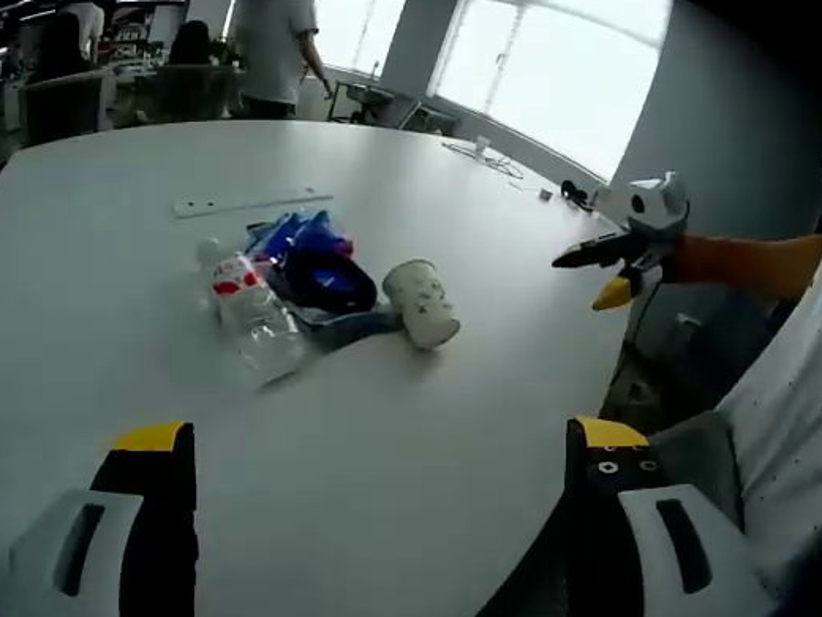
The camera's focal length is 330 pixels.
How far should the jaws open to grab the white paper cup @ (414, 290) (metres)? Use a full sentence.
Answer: The white paper cup @ (414, 290) is approximately 0.052 m in width.
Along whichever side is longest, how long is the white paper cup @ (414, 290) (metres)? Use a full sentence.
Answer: The real-world length of the white paper cup @ (414, 290) comes to approximately 0.095 m.
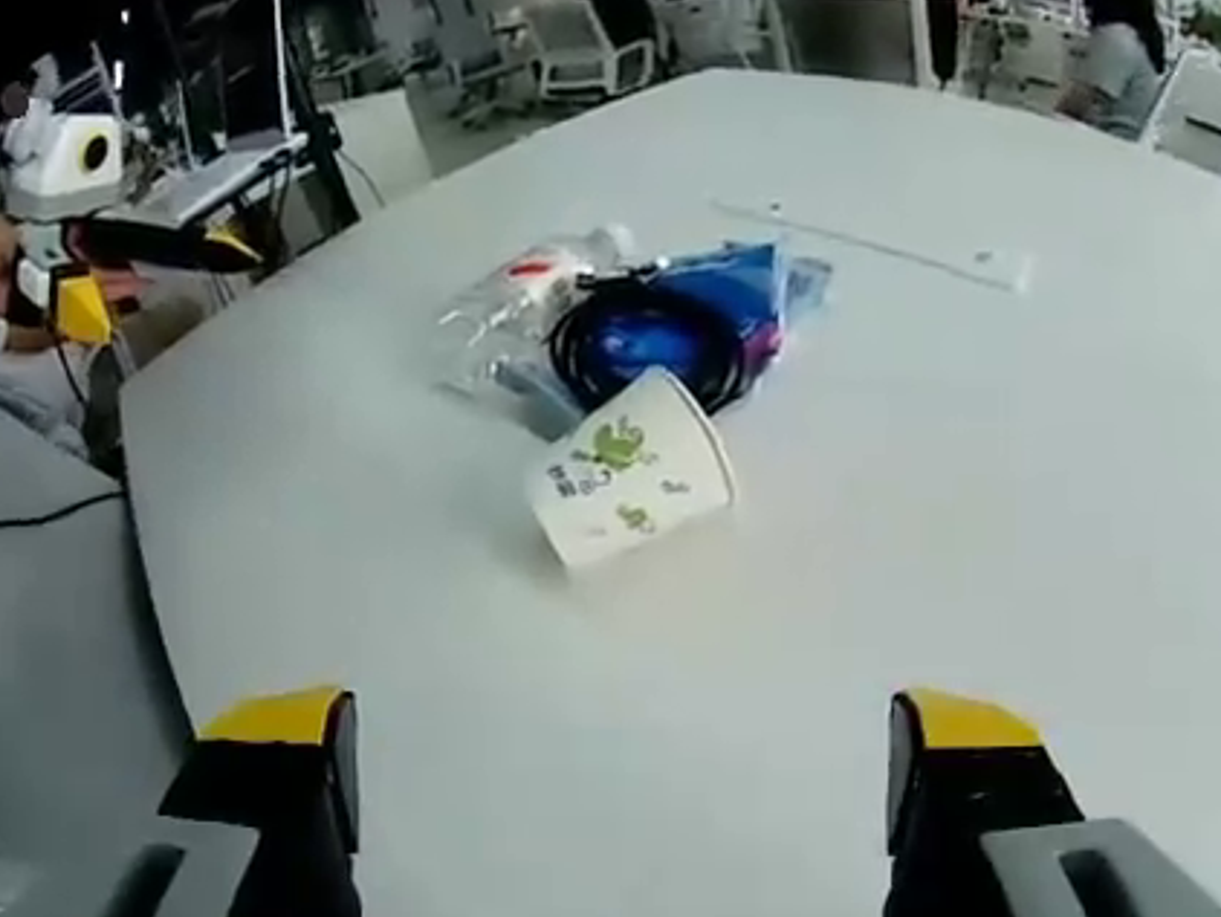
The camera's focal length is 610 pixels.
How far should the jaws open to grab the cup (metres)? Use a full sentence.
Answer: The cup is approximately 0.083 m in width.
